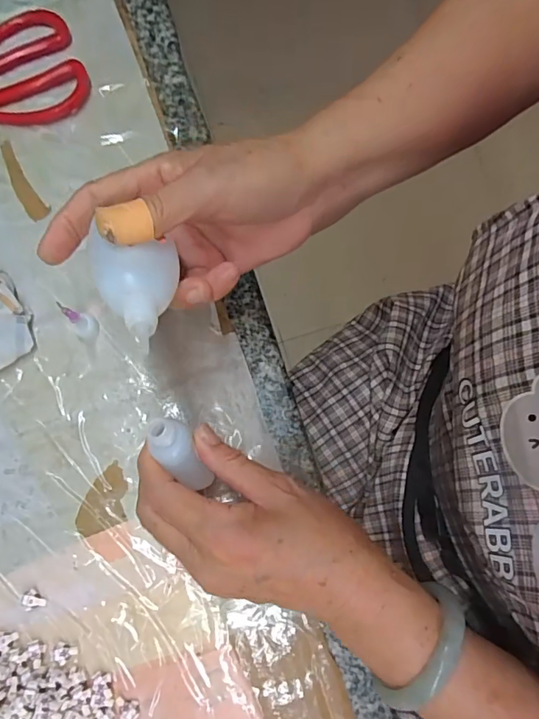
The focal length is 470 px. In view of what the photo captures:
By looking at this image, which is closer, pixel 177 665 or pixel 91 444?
pixel 177 665

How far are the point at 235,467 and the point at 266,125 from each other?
1.528m

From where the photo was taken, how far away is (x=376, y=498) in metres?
0.381

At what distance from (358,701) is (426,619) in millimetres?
95

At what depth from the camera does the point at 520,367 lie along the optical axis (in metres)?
0.218

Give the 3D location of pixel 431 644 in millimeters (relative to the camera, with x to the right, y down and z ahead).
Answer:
(77, 137, 210)

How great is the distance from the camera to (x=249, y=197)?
24.6cm

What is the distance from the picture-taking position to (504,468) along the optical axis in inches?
8.80

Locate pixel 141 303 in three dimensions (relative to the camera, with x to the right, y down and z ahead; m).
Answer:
(-0.060, -0.024, 0.218)

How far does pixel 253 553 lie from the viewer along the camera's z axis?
0.674 ft

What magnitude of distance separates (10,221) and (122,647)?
1.020ft

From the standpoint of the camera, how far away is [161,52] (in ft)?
1.353

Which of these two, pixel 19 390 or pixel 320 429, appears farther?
pixel 320 429

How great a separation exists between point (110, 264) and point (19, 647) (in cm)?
23.8

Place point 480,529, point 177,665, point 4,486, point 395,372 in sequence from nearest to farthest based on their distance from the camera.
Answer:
point 480,529
point 177,665
point 4,486
point 395,372

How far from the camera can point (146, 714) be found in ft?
0.817

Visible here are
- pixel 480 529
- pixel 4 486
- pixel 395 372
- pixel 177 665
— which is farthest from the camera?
pixel 395 372

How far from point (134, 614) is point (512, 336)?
262 millimetres

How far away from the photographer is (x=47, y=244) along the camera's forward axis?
251 mm

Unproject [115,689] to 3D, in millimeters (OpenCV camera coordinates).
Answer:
(-93, 201, 251)

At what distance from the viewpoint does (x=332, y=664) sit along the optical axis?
26.6cm

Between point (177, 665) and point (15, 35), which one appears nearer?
point (177, 665)

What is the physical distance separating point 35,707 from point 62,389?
19.7cm
